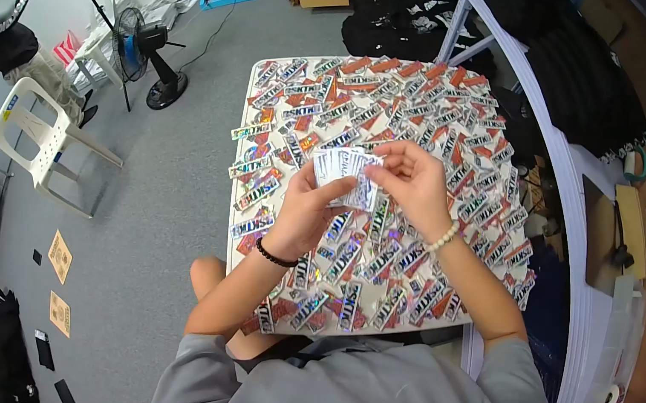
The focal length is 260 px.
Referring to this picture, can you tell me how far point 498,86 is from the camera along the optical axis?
1017 millimetres

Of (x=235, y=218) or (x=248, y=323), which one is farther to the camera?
(x=235, y=218)

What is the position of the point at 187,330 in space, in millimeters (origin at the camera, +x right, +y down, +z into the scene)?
(-192, 180, 299)

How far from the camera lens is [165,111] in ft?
3.800

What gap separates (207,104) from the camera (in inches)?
44.97

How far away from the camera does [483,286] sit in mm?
267

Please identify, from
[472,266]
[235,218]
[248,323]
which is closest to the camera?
[472,266]

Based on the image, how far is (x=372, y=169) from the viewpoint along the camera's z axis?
0.298m

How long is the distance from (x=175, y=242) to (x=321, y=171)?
908 millimetres

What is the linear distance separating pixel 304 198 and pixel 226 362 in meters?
0.231

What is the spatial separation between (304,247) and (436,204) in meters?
0.155

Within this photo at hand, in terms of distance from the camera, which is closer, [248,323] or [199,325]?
[199,325]

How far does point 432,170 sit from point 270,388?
285mm

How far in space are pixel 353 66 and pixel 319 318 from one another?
0.530m

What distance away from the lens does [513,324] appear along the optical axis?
25.1cm

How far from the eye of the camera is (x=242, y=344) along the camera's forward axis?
458 mm

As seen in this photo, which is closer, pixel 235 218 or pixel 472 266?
pixel 472 266

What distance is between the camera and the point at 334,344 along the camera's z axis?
458mm

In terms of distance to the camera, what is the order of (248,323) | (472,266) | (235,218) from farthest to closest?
(235,218) > (248,323) > (472,266)

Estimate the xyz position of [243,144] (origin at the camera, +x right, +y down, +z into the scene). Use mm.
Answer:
(-158, -113, 494)

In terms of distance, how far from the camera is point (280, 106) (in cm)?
51.6

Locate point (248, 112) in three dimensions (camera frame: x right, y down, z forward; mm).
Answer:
(-156, -188, 515)

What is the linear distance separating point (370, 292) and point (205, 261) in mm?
325
